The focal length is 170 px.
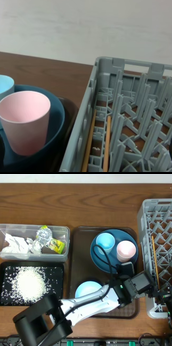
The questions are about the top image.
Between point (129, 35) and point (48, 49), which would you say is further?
point (48, 49)

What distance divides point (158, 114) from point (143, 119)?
4.38 inches

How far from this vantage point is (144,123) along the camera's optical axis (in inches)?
12.19

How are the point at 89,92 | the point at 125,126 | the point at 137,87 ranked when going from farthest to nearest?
the point at 137,87 > the point at 125,126 > the point at 89,92

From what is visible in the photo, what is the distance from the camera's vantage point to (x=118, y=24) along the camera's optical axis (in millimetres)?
553

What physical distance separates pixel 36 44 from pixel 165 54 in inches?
17.93

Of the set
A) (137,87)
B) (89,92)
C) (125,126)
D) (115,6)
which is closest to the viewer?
(89,92)

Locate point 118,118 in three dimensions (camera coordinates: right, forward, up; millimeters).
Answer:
(47, 248, -48)

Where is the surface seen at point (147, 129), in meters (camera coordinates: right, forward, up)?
(0.119, 0.333, -0.085)

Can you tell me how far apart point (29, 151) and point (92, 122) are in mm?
125

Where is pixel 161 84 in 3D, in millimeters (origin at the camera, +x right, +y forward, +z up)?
(191, 434, 3)

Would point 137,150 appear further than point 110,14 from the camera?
No

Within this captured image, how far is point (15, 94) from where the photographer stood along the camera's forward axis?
290 millimetres

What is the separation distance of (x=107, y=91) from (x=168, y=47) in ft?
0.91

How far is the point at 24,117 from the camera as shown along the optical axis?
303 millimetres

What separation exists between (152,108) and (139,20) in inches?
13.77

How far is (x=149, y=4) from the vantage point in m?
0.51

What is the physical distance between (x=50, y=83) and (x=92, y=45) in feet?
0.70

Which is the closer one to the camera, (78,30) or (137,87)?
(137,87)

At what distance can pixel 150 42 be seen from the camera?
0.56m

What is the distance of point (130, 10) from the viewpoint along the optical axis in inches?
20.79

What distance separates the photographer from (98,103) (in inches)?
16.26

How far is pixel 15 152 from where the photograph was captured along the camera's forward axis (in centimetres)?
27.8
